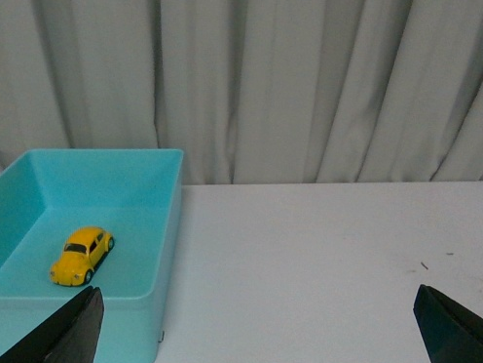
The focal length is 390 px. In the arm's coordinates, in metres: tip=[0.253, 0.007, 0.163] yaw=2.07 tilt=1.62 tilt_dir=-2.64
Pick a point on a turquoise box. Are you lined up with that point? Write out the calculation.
Turquoise box: pixel (162, 262)
Going straight down, the gripper lands: below the image
Gap right in the image ~ -0.056 m
Gap up in the image ~ 0.219 m
Image right, in the arm's axes = (cos(yaw), sin(yaw)) = (cos(2.07), sin(2.07)) = (-0.479, 0.878)
Image up, in the arm's axes = (-sin(yaw), cos(yaw)) = (-0.878, -0.479)
Move = gap right * image right + gap up * image up = -0.056 * (-0.479, 0.878) + 0.219 * (-0.878, -0.479) = (-0.165, -0.154) m
Target = tip + move = (0.253, 0.007) + (-0.165, -0.154) = (0.088, -0.147) m
Length of the move = sqrt((-0.165)**2 + (-0.154)**2) = 0.226 m
Lined up (within 0.02 m)? 0.226 >= 0.02, so no
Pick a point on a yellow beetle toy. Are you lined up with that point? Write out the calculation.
Yellow beetle toy: pixel (83, 255)
Going straight down, the gripper lands: below the image
Gap right in the image ~ -0.160 m
Gap up in the image ~ 0.294 m
Image right, in the arm's axes = (cos(yaw), sin(yaw)) = (cos(2.07), sin(2.07)) = (-0.479, 0.878)
Image up, in the arm's axes = (-sin(yaw), cos(yaw)) = (-0.878, -0.479)
Move = gap right * image right + gap up * image up = -0.160 * (-0.479, 0.878) + 0.294 * (-0.878, -0.479) = (-0.181, -0.281) m
Target = tip + move = (0.253, 0.007) + (-0.181, -0.281) = (0.072, -0.274) m
Length of the move = sqrt((-0.181)**2 + (-0.281)**2) = 0.334 m
Lined up (within 0.02 m)? 0.334 >= 0.02, so no
